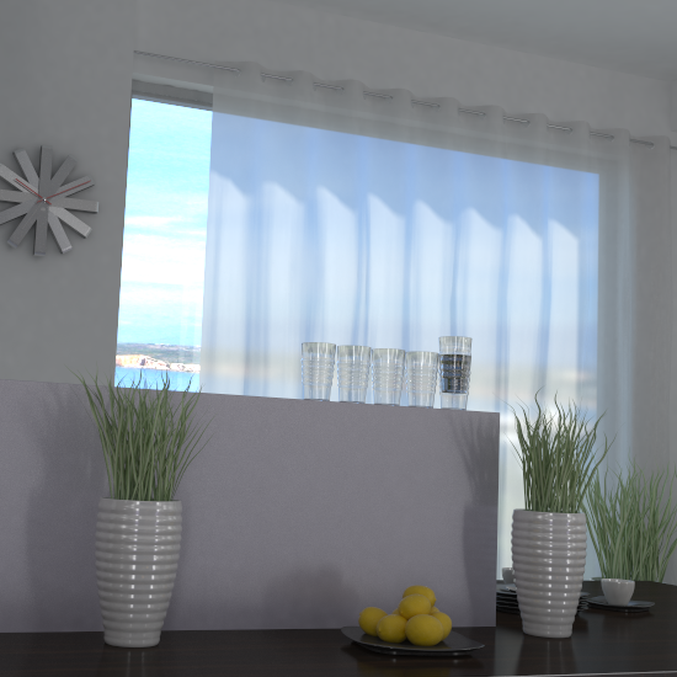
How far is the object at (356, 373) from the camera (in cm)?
227.5
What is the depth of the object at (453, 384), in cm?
235.9
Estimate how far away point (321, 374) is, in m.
2.212
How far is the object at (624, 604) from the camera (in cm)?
269.1
